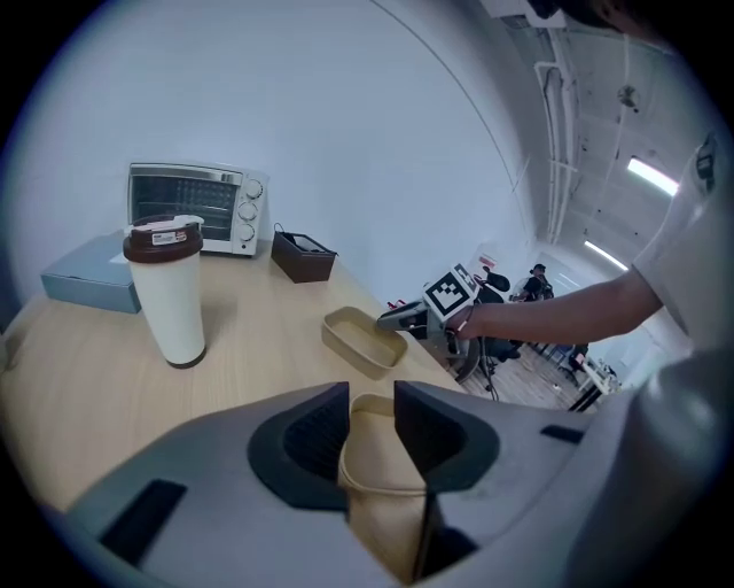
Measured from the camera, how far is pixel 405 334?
0.457 meters

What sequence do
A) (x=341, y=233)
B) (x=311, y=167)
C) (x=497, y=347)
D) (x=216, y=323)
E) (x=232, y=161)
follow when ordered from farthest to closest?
(x=497, y=347)
(x=341, y=233)
(x=311, y=167)
(x=232, y=161)
(x=216, y=323)

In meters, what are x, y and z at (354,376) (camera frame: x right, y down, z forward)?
(-0.027, 0.143, 0.284)

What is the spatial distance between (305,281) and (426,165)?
1051 millimetres

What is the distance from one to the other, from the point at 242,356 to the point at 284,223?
67.1 centimetres

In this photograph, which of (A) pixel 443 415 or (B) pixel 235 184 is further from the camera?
(B) pixel 235 184

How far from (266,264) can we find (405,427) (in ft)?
1.898

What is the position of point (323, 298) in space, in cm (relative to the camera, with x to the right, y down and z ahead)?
(-13.0, 1.0, 47.0)

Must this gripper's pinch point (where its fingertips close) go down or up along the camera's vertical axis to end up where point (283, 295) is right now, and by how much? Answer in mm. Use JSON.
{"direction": "up", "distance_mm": 50}

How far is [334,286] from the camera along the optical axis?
55.4 cm

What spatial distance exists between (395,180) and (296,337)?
0.977 metres

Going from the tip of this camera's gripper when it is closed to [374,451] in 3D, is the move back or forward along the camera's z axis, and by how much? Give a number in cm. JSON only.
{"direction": "forward", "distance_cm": 6.8}

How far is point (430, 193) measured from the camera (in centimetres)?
107.2

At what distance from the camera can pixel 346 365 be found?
0.298 metres

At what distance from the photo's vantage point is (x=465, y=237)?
157.3cm

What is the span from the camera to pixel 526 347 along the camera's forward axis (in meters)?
3.181

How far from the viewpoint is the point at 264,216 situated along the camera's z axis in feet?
2.111

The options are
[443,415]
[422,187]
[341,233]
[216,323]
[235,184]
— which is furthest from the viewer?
[422,187]

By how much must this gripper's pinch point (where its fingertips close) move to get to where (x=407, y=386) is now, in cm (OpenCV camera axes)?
(1.4, 0.1, -1.6)

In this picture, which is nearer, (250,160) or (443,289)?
(443,289)

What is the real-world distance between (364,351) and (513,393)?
99.39 inches

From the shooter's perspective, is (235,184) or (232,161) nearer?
(235,184)

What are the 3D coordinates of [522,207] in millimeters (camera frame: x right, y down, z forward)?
(2358, -1356, 2003)

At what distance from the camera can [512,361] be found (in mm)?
2373

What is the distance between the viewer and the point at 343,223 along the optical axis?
2.860 feet

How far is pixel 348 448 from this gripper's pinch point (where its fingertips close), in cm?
15.5

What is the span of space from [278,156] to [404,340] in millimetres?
808
